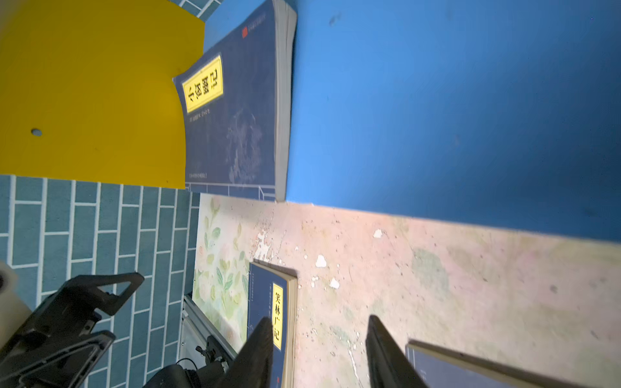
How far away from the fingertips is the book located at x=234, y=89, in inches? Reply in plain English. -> Distance from the claw tips to the book located at x=234, y=89 is estimated at 6.8 in.
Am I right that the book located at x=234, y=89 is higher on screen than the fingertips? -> Yes.
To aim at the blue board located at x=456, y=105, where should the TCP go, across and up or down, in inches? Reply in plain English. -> The end effector points straight at the blue board located at x=456, y=105 after shifting 2.3 in to the right and 3.2 in up.
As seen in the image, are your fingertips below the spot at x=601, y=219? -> Yes.
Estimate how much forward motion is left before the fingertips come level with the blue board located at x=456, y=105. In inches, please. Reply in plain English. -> Along the gripper's pointing direction, the blue board located at x=456, y=105 lies ahead of the fingertips by 1.3 in.
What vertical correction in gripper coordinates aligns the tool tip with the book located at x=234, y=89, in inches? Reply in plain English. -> The gripper's vertical error to the book located at x=234, y=89, expressed in its own frame, is 3.3 in up.
